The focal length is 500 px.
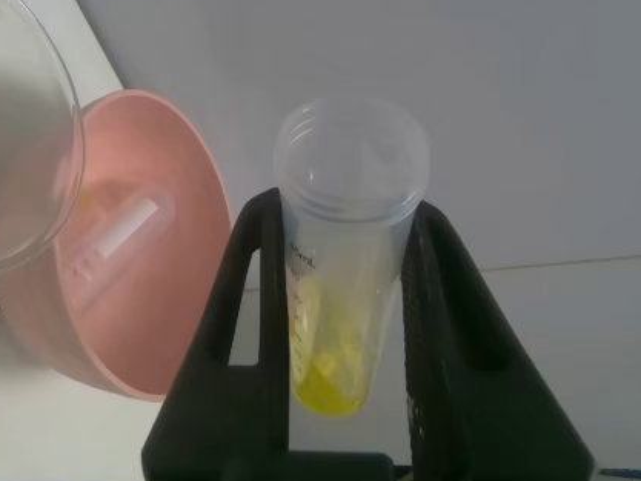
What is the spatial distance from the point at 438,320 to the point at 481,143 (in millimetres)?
275

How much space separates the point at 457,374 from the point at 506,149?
0.292 meters

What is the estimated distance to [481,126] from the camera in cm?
33.0

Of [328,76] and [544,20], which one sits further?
[328,76]

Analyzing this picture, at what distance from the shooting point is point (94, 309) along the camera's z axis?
243 millimetres

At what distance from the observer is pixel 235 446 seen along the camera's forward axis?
0.068 m

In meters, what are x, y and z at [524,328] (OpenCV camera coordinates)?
(0.183, 0.079, 0.456)

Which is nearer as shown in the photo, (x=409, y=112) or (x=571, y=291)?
(x=409, y=112)

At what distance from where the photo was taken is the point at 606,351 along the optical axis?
0.463 metres

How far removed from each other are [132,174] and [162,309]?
78mm

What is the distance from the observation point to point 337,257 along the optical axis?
0.115m

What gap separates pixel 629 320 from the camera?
43.2 cm

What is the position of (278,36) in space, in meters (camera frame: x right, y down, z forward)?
(-0.026, -0.126, 0.303)

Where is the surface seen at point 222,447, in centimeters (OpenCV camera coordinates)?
(-1.3, 2.8, 6.8)

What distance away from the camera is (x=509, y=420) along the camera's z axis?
2.84 inches

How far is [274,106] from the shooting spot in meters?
0.337

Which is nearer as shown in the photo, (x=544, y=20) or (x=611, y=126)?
(x=544, y=20)

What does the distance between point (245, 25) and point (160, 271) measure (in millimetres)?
157

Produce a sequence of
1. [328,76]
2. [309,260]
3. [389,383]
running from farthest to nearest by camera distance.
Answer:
[389,383]
[328,76]
[309,260]

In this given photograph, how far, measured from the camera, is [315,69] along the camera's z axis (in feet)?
1.036

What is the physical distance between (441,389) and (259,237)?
52mm

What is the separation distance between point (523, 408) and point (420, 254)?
3.9 cm

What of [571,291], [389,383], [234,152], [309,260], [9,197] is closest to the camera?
[309,260]
